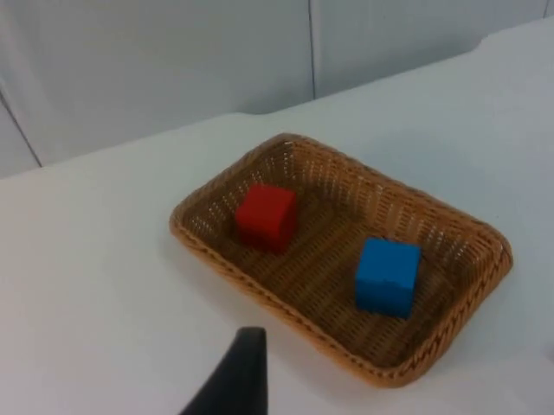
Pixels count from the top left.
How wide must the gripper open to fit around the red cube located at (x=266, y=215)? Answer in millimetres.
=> ~68 mm
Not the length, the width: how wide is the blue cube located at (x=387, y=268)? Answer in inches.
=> ~2.0 in
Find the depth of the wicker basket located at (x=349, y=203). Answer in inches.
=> ~23.1 in
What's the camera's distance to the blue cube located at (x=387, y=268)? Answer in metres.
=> ~0.472 m
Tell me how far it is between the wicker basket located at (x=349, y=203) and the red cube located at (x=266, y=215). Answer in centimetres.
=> ~10.6 cm
